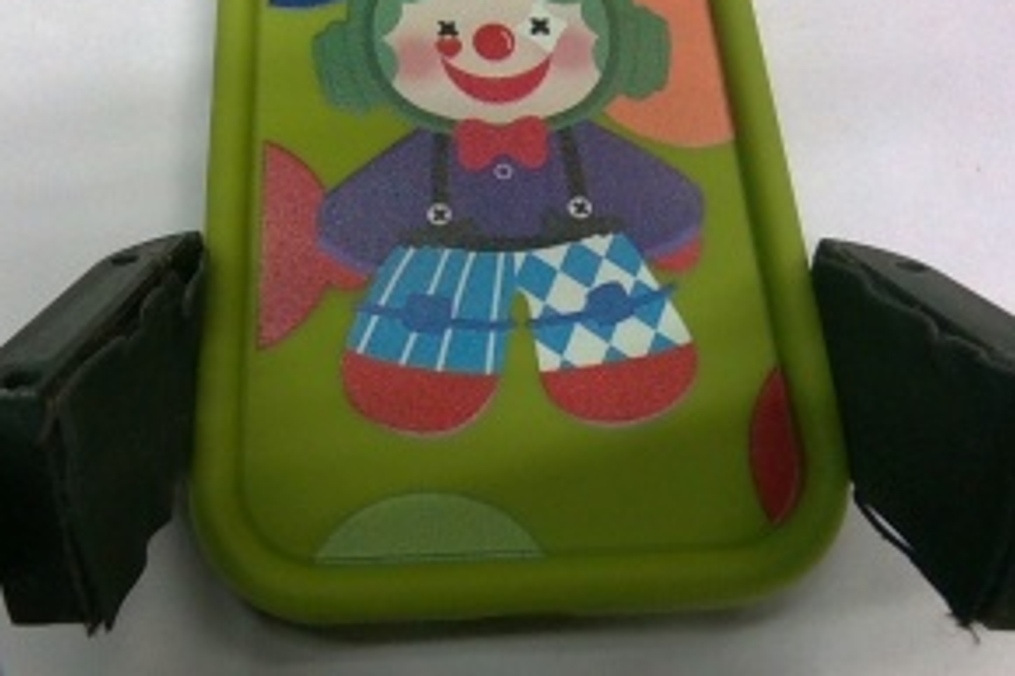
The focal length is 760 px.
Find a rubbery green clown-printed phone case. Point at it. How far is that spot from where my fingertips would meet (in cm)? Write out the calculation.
Where the fingertips would meet: pixel (499, 307), depth ≈ 11.4 cm
Rubbery green clown-printed phone case: pixel (519, 408), depth ≈ 8.5 cm
Ahead = object depth - fingertip depth = 8.5 - 11.4 = -2.9 cm
Right of the fingertips ≈ 0.0 cm
Down from the fingertips ≈ 0.9 cm
Straight-line distance = √(ahead² + right² + down²) = √((-2.9)² + 0.0² + 0.9²) = 3.0 cm
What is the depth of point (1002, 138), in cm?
11.2
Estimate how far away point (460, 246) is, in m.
0.091
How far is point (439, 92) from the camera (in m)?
0.097
